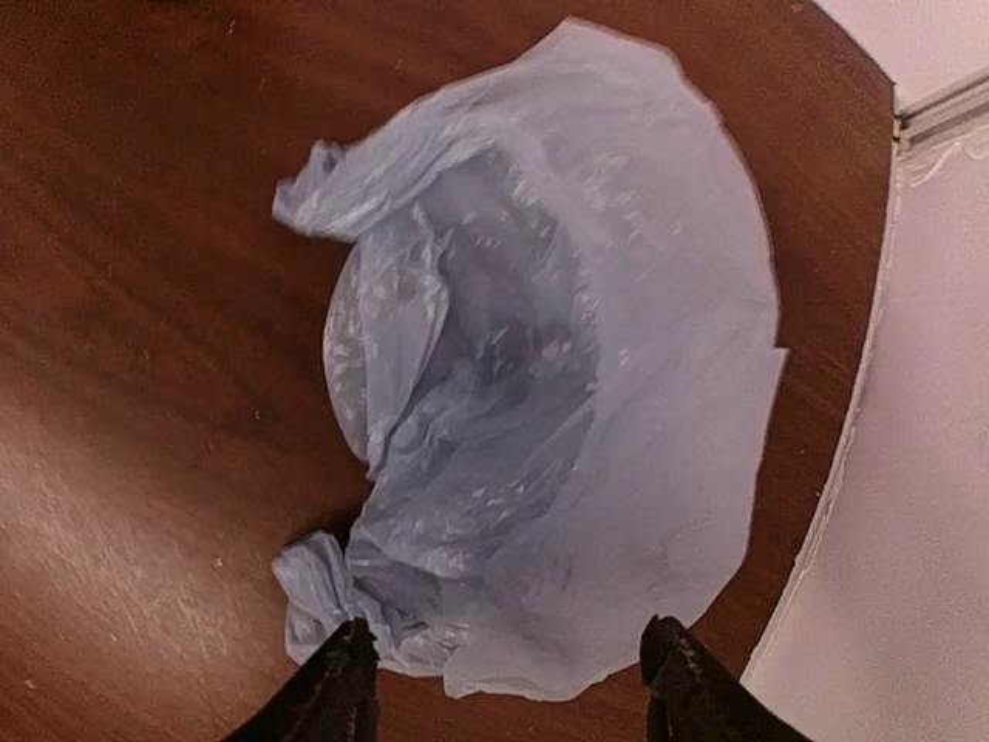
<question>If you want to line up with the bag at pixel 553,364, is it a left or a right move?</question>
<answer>right</answer>
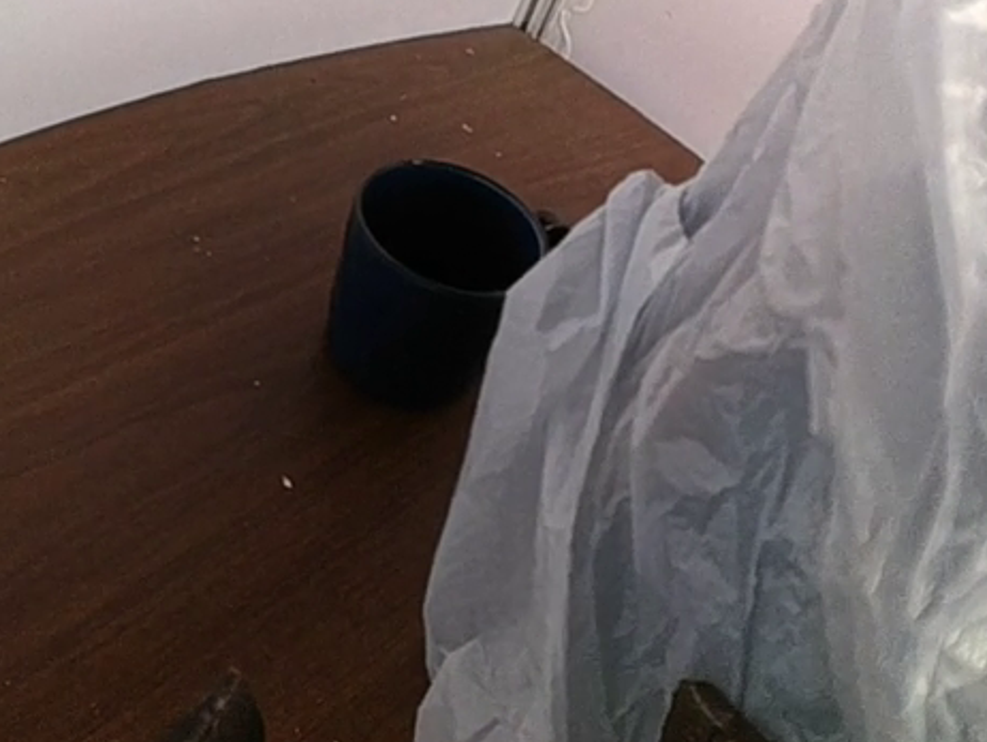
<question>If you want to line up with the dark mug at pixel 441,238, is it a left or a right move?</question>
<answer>left</answer>
